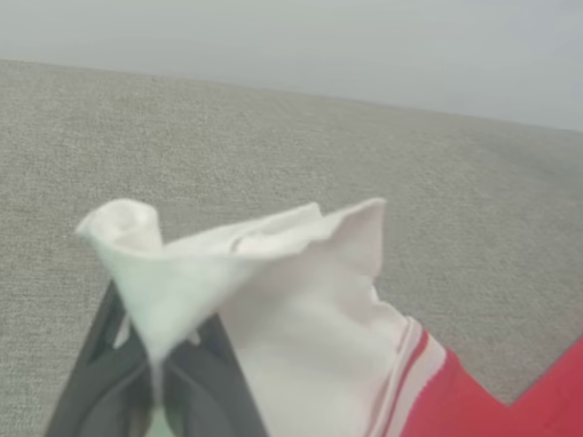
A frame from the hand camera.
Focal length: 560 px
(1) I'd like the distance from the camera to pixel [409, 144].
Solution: Looks like 16.8 inches.
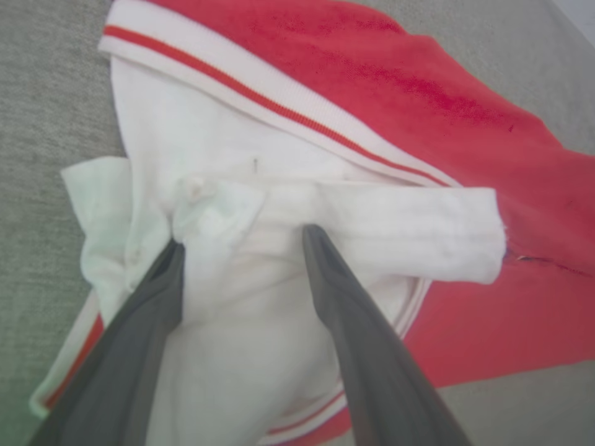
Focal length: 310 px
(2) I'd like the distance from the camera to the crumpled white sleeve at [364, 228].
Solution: Looks like 4.3 inches.
